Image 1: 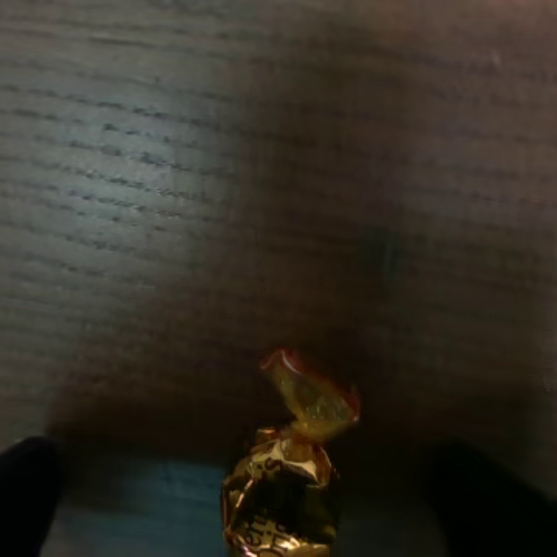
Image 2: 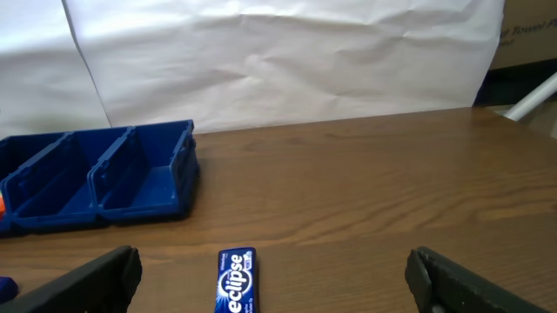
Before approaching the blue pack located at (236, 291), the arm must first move 1.5 inches to the left and 5.9 inches down.
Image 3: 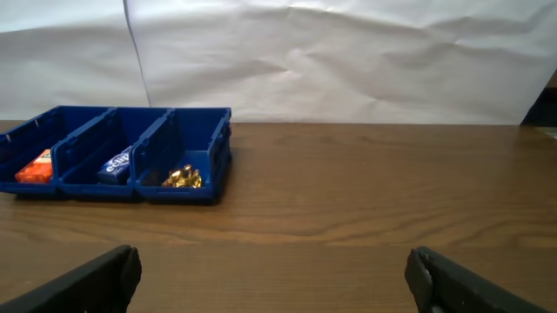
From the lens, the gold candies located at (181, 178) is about 16.2 inches away.
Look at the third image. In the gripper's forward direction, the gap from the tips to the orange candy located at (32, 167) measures 9.9 inches.
